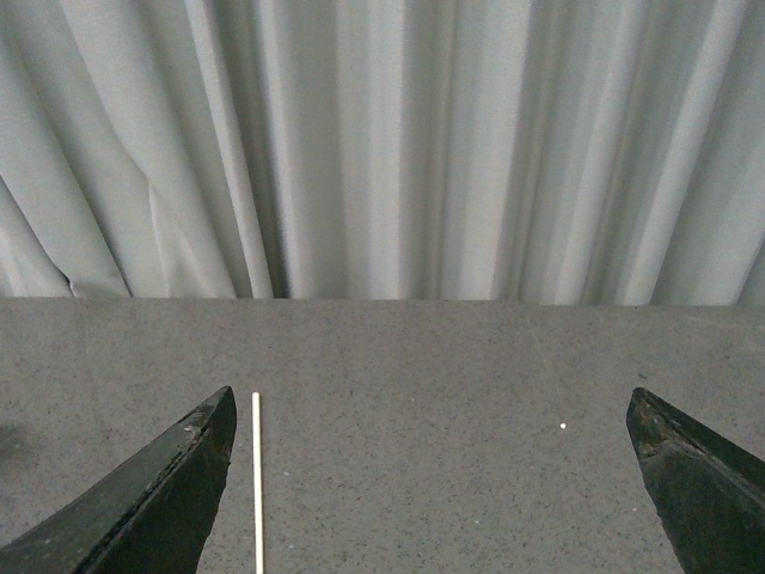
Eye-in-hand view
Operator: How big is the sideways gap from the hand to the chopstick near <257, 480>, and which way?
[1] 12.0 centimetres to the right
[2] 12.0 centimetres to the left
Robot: 2
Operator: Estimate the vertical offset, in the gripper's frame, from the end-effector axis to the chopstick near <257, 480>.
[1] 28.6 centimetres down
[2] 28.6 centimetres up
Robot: 1
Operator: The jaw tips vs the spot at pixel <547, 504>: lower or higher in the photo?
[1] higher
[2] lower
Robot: 1
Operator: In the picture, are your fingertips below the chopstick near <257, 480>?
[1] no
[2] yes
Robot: 1
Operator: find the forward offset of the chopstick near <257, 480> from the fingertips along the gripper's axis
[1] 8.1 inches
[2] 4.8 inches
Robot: 1
